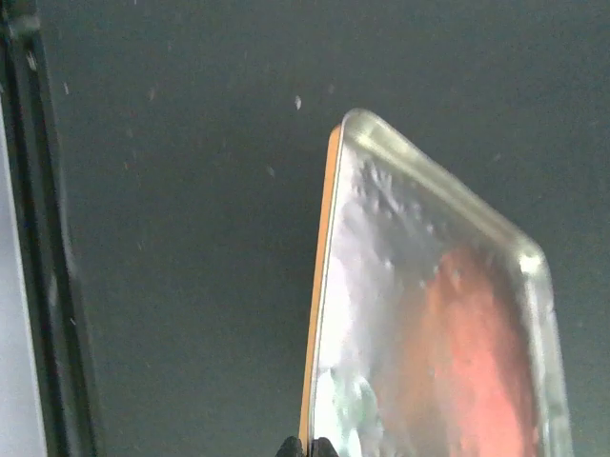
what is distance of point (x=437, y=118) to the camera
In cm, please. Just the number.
30.0
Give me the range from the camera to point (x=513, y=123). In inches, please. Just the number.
11.6
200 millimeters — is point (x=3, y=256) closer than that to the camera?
No
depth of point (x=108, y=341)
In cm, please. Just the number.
28.8
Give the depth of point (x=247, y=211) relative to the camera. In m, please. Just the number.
0.299
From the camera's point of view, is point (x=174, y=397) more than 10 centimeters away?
Yes
